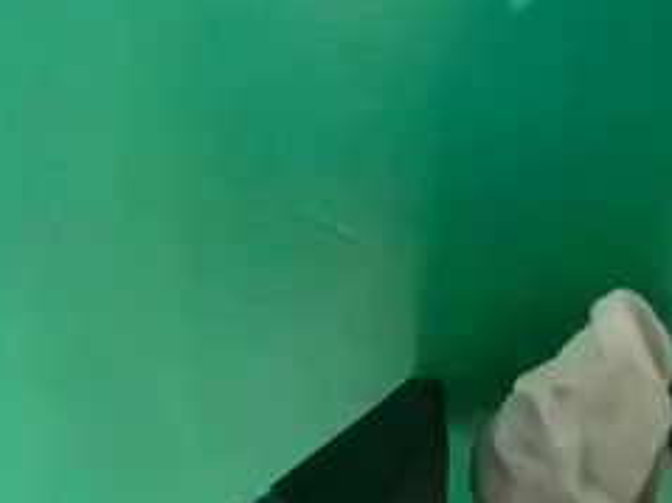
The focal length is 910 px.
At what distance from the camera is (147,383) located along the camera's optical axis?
0.118 meters

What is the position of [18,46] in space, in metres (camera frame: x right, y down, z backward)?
(-0.033, -0.021, -0.102)

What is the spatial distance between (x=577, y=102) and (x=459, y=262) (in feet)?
0.075

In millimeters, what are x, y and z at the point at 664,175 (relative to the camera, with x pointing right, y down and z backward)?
(36, -8, -95)

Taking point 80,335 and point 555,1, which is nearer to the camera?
point 555,1

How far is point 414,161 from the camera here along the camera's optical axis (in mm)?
100

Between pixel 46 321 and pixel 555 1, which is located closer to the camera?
pixel 555 1

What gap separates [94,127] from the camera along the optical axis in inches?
4.12

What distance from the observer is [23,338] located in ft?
0.388

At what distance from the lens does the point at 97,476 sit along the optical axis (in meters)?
0.126

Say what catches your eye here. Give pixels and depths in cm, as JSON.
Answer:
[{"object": "cream skull trinket", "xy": [577, 448], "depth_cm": 9.4}]

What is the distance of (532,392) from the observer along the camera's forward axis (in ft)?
0.312

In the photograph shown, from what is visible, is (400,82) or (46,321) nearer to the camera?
(400,82)

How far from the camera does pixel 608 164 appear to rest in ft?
0.313

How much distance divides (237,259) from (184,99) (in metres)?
0.019

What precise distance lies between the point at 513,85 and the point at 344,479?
0.143 ft

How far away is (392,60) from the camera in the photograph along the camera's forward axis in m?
0.095

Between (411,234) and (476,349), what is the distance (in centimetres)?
1.7
